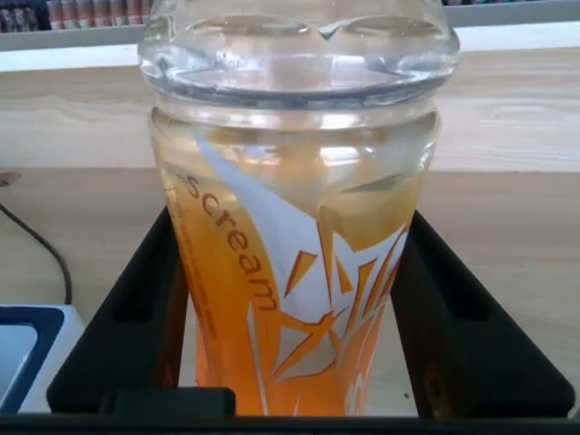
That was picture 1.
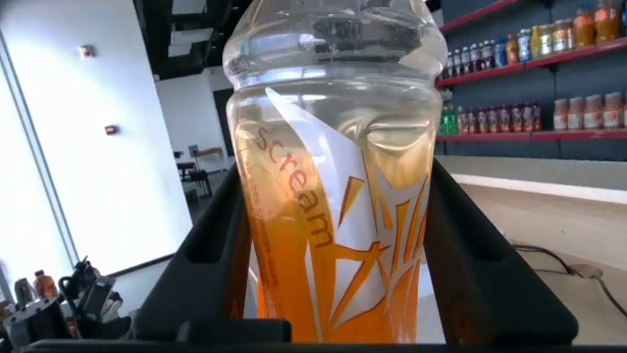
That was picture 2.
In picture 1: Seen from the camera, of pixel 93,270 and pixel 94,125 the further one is pixel 94,125.
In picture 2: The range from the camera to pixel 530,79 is 1.96m.
